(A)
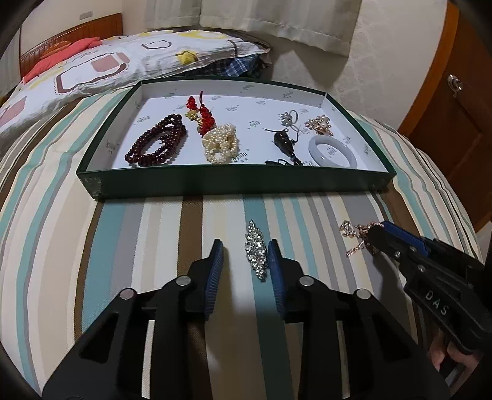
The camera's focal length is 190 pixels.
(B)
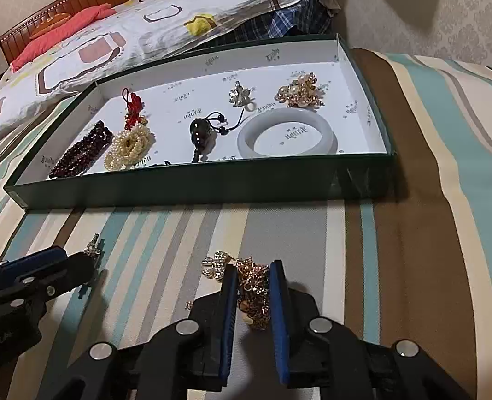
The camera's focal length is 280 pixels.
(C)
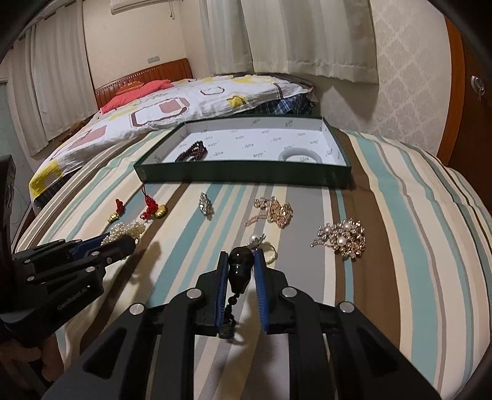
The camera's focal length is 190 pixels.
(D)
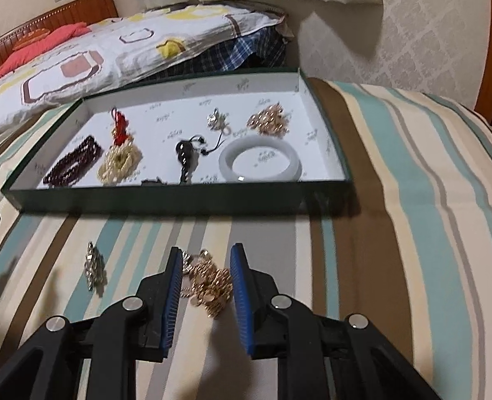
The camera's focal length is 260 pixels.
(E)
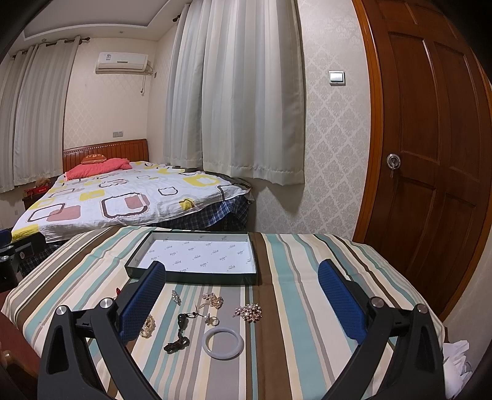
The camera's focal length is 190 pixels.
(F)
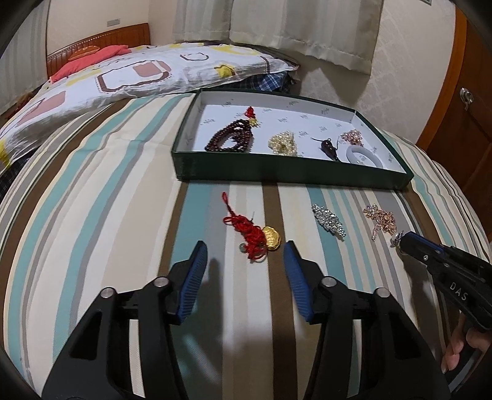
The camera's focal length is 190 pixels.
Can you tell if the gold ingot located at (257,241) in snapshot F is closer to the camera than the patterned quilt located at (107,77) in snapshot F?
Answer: Yep.
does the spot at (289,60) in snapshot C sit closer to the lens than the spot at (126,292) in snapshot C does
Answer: Nope.
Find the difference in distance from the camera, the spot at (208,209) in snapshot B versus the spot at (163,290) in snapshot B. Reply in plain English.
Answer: About 32 millimeters.
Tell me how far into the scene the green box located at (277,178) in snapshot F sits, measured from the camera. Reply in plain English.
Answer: 191 millimeters from the camera.
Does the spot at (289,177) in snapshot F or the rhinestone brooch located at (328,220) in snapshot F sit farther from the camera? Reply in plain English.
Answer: The spot at (289,177) in snapshot F, I'd say.
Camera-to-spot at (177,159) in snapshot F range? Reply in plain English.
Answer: About 163 millimeters.
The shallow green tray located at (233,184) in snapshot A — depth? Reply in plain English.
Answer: I'd say 145 millimeters.
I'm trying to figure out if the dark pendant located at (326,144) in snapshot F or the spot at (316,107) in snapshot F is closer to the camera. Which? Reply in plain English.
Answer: It looks like the dark pendant located at (326,144) in snapshot F is nearer.
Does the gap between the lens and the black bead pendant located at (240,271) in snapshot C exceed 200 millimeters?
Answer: Nope.
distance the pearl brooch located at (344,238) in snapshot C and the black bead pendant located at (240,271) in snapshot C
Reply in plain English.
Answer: approx 107 millimeters
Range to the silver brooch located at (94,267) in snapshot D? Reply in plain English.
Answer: Maybe 151 millimeters.
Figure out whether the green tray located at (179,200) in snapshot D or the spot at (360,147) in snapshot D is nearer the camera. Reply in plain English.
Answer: That's the green tray located at (179,200) in snapshot D.
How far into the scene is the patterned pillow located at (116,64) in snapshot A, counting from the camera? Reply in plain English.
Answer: Around 371 millimeters.
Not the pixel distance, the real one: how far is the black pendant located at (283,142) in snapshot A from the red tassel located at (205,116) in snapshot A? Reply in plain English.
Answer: roughly 94 millimeters
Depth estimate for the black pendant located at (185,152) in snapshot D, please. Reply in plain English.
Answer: Close to 223 millimeters.
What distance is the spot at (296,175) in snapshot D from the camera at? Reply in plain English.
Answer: I'd say 204 millimeters.
